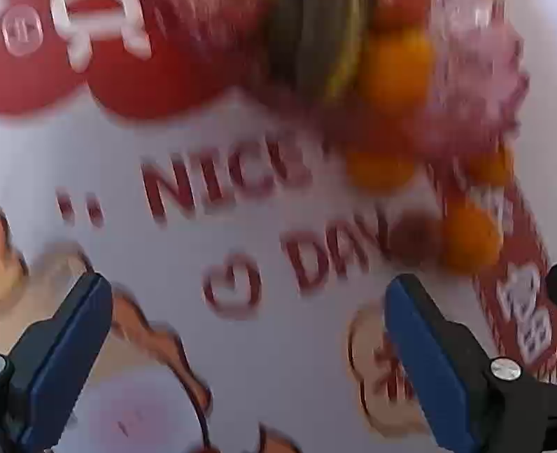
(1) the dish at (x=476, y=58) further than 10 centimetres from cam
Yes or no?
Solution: yes
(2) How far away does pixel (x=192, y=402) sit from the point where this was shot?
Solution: 18.8 centimetres
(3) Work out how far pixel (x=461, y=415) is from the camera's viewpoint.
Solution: 7.2 centimetres
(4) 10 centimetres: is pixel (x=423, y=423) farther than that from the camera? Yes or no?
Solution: yes
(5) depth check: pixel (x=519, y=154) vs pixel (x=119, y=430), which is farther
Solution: pixel (x=519, y=154)
